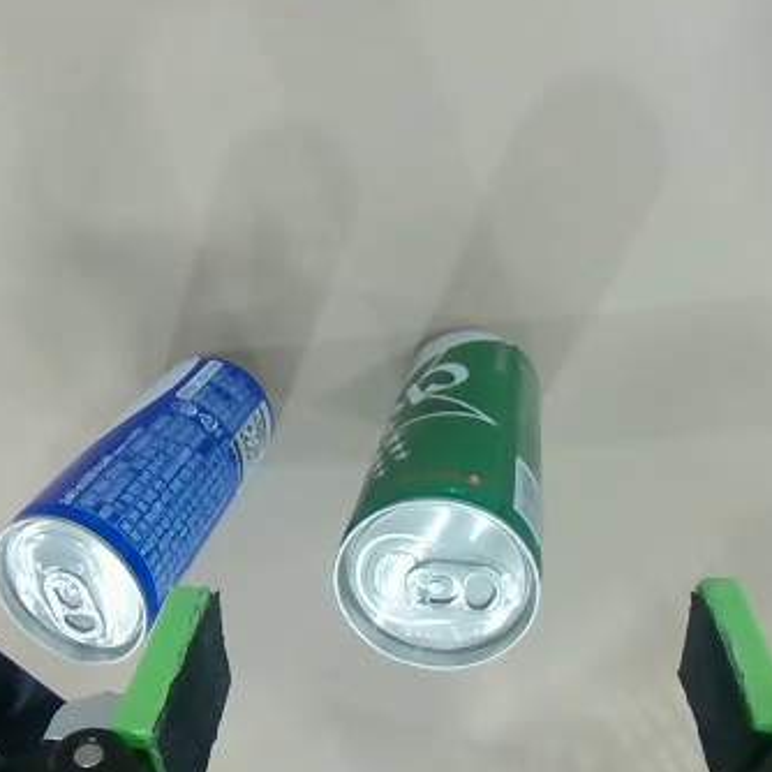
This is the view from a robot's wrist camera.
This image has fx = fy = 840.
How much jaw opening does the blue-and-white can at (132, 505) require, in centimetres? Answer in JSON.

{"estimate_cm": 4.7}

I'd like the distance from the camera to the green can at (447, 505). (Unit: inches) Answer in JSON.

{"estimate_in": 7.7}

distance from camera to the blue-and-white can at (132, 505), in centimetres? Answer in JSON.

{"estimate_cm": 23.4}

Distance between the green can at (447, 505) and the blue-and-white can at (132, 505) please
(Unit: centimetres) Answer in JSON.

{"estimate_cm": 9.7}

